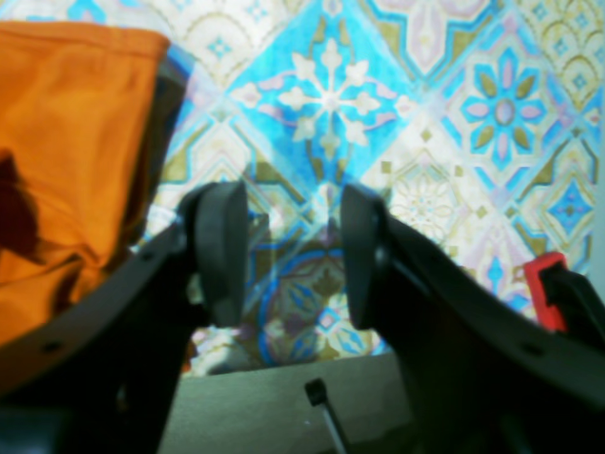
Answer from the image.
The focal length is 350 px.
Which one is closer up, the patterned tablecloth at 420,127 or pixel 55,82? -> pixel 55,82
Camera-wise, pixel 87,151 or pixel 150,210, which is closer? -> pixel 87,151
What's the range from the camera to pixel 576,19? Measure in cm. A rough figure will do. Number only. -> 25
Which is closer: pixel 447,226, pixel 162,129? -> pixel 162,129
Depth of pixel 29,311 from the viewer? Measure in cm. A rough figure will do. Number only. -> 14
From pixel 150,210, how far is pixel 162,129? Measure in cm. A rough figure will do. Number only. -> 4
